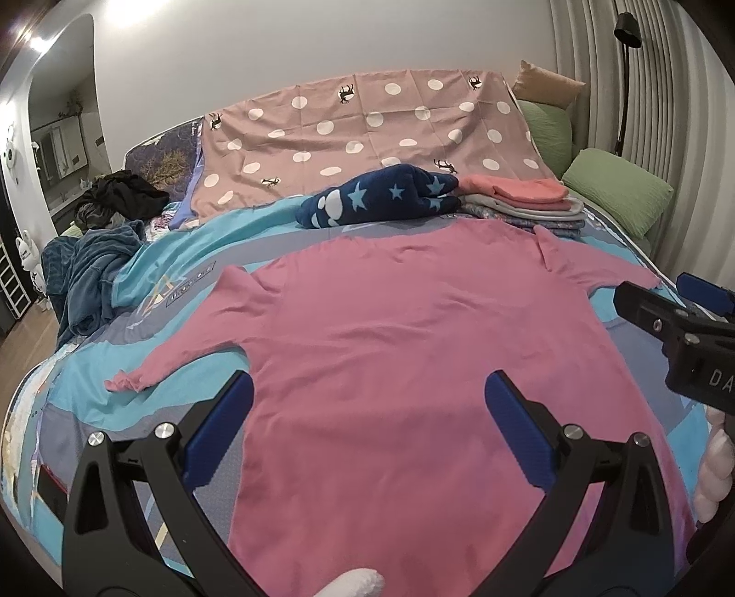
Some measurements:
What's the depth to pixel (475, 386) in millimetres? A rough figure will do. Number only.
217
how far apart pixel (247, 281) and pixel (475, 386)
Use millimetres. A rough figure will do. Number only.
304
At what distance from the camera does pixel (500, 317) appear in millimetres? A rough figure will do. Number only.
280
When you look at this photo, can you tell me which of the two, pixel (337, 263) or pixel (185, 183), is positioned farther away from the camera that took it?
pixel (185, 183)
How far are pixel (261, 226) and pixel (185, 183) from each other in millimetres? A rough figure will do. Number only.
646
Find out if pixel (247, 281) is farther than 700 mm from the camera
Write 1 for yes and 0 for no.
0
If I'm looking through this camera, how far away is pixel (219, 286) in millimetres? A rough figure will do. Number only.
376
